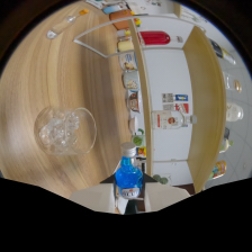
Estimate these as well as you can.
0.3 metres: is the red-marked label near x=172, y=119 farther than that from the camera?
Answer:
no
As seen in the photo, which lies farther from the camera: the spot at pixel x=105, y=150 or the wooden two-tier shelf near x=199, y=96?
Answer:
the spot at pixel x=105, y=150
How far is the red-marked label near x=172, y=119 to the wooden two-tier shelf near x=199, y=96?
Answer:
about 0.171 metres
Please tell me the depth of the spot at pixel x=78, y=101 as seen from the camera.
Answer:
about 0.209 metres
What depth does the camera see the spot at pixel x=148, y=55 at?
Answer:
about 1.585 metres
